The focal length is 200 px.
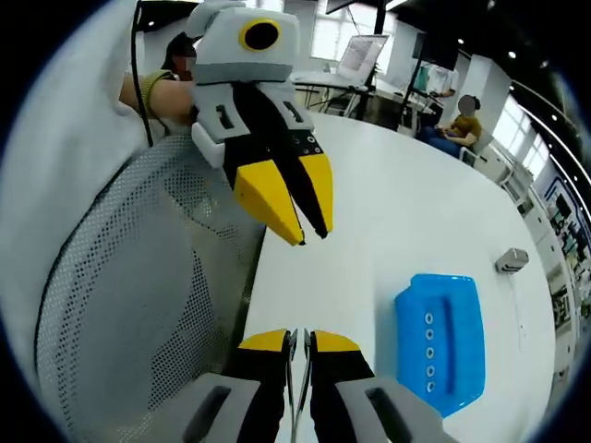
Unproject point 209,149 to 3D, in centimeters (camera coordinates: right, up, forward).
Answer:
(-4.8, 4.7, 9.1)

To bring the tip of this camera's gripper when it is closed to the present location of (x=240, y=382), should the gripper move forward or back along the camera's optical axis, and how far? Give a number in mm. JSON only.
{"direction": "back", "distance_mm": 76}

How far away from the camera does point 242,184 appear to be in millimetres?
92

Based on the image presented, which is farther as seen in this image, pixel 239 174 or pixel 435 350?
pixel 435 350

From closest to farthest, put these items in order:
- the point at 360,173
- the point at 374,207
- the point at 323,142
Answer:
the point at 374,207
the point at 360,173
the point at 323,142

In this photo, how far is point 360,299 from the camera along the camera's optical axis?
0.212 m

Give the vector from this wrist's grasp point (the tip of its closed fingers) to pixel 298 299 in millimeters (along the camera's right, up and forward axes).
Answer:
(-3, -8, 81)

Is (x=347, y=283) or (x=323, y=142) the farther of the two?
(x=323, y=142)

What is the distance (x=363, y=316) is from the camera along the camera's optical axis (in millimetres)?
200

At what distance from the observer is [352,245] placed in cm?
25.5

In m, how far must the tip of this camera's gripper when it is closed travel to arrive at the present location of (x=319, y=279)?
0.100

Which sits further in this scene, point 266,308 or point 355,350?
point 266,308

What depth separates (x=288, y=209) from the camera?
9.4 centimetres

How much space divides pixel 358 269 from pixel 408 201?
0.643 ft

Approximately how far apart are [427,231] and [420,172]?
0.214 m

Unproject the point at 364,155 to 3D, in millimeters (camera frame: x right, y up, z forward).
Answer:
(153, 186, 405)

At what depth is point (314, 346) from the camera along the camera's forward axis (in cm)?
8.3

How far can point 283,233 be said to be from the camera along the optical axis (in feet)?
0.320

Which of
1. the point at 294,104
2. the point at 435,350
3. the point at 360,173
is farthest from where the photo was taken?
the point at 360,173

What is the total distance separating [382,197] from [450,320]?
23.8 centimetres

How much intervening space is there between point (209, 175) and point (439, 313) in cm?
33.2

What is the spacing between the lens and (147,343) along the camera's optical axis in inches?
4.54

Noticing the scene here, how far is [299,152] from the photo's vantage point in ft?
0.333

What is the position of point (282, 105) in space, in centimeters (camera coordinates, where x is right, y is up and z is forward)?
(-1.1, 8.9, 11.1)

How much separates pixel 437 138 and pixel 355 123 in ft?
4.758

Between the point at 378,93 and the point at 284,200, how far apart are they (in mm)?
2011

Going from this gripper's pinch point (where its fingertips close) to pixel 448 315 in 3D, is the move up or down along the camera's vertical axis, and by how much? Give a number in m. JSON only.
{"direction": "down", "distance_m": 0.049}
